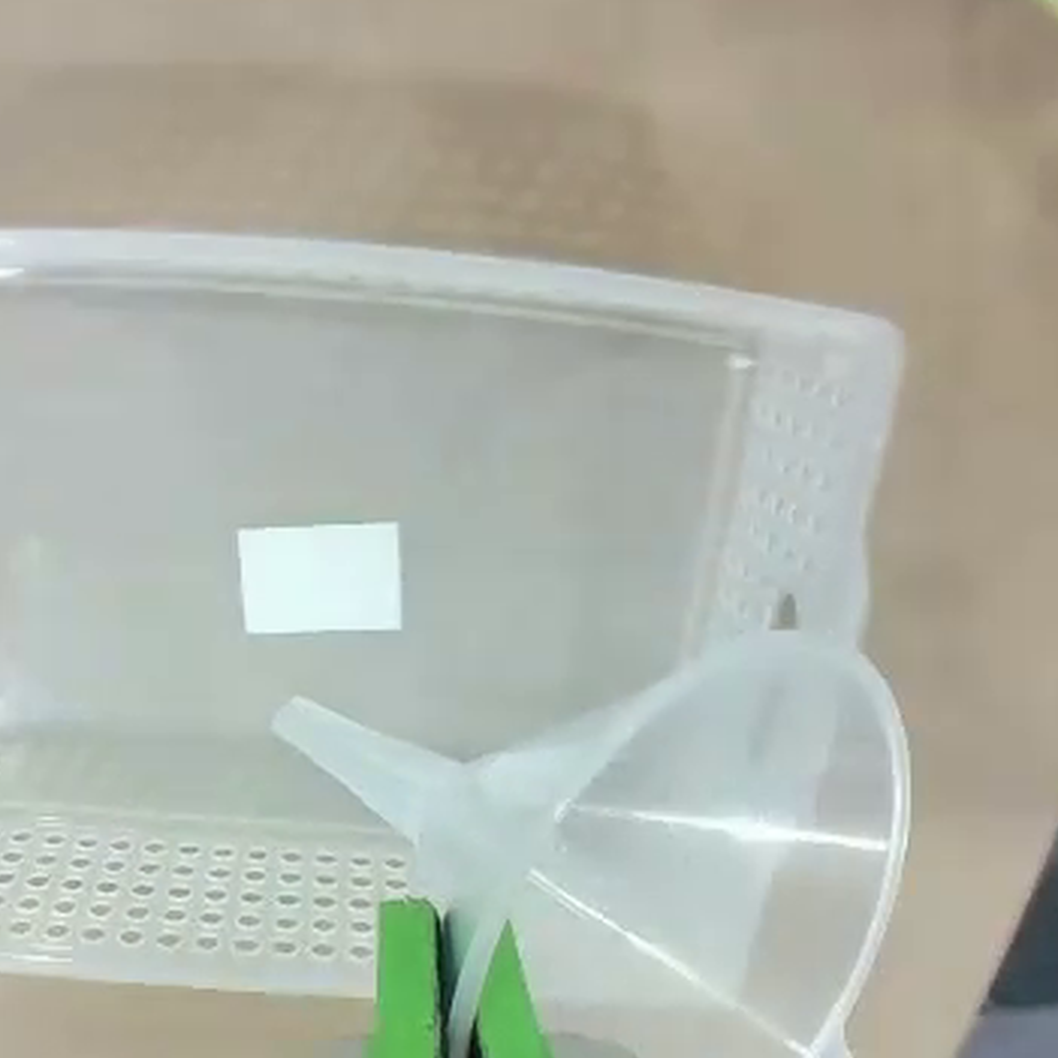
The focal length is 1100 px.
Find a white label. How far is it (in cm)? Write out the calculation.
Position in the image: (311, 580)
Endpoints: (242, 578), (399, 578)
Size in pixels = 399 − 242 = 157 px
Real size ≈ 5.0 cm
Depth = focal length × real size / size in pixels = 1100 × 5.0 / 157 = 35.0 cm
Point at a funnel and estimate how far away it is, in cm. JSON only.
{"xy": [688, 851], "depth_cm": 18.1}
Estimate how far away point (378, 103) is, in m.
0.287
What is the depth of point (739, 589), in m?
0.335
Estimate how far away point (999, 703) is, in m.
0.380
